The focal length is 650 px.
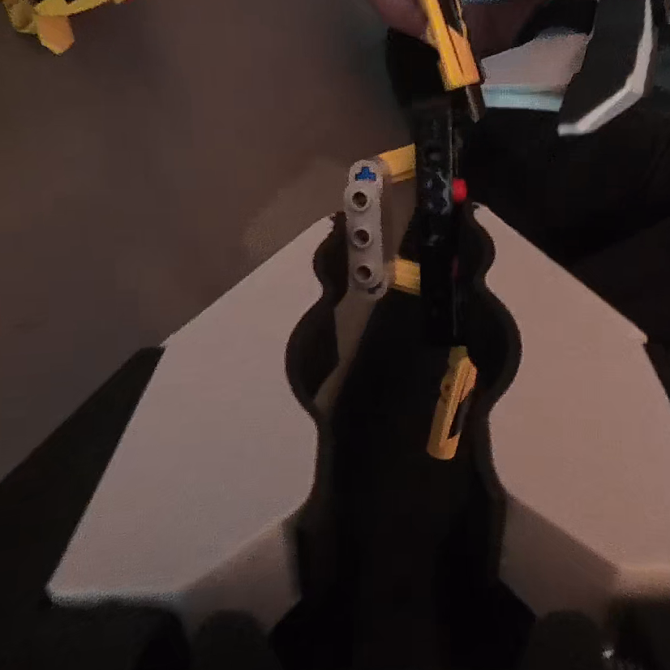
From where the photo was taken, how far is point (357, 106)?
312 millimetres

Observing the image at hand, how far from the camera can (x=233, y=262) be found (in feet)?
0.67

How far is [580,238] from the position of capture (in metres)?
0.44

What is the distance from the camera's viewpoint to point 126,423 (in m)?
0.09

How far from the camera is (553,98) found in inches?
7.29

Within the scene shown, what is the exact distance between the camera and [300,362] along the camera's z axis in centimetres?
9.7

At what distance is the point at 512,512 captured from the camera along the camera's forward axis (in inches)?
2.80

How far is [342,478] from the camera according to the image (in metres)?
0.19
